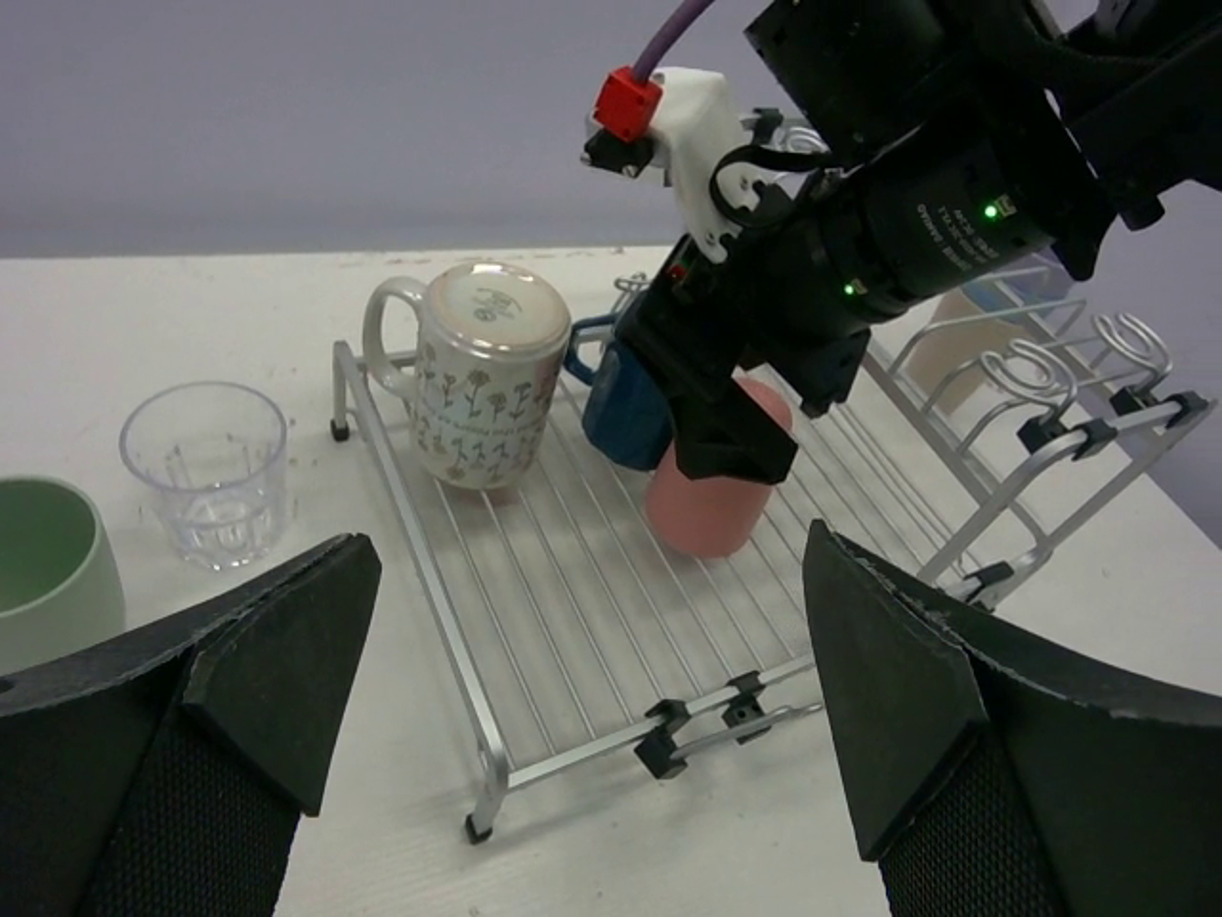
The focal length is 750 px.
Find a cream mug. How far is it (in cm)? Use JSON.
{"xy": [493, 319], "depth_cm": 41.8}
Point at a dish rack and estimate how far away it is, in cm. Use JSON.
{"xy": [596, 640], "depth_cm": 48.4}
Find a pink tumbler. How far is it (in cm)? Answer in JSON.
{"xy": [707, 516], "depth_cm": 46.7}
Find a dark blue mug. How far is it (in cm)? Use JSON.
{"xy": [625, 419], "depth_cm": 50.3}
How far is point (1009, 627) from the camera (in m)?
0.09
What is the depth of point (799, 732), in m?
0.48
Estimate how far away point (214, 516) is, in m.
0.41
